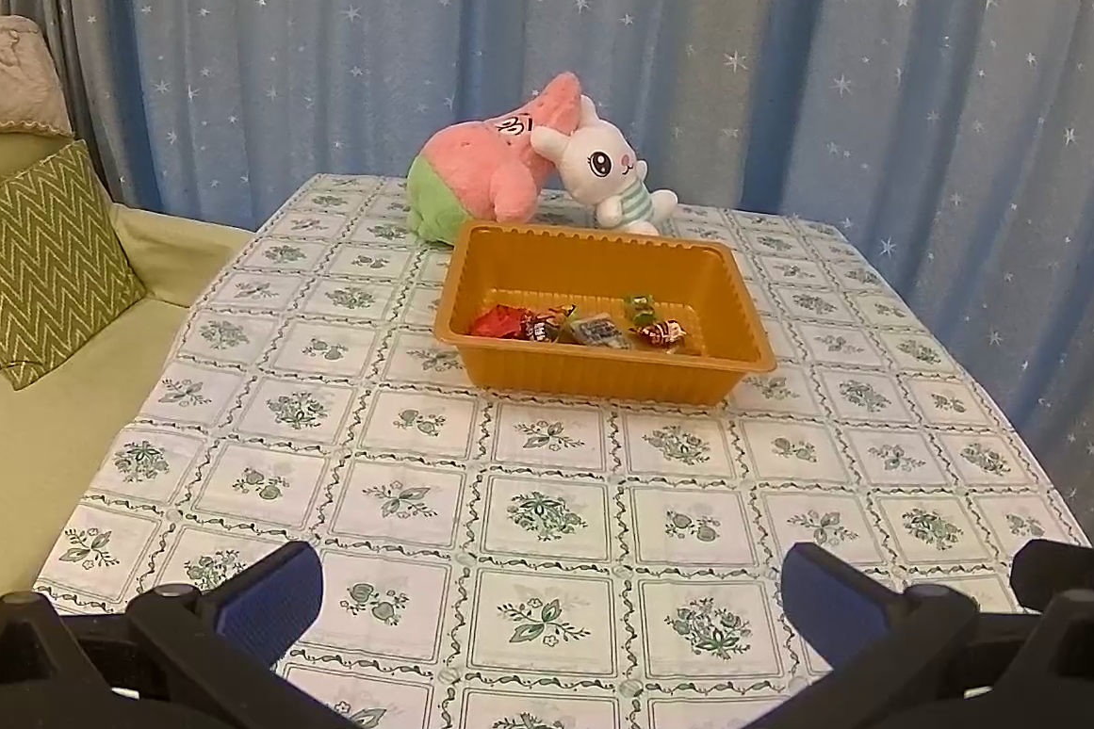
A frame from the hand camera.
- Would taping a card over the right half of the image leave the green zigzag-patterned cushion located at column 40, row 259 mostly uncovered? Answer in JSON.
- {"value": "yes"}
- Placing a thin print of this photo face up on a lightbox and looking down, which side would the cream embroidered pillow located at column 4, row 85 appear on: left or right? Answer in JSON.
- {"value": "left"}
